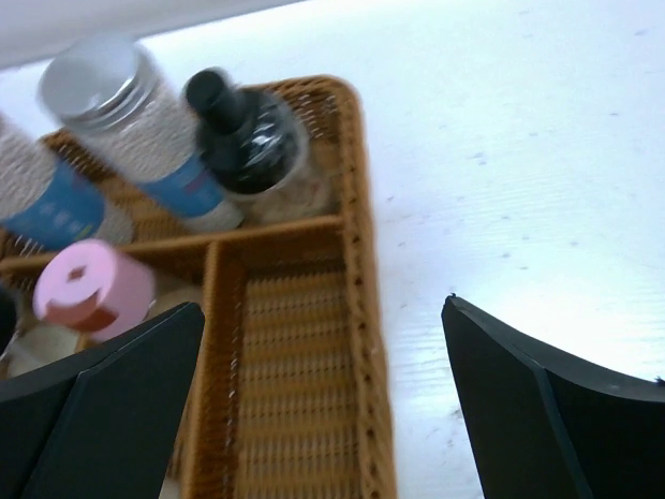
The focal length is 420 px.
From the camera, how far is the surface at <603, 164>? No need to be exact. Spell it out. Thirty centimetres
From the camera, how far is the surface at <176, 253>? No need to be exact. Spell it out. Twenty-nine centimetres
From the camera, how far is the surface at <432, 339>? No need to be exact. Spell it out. Twenty-eight centimetres
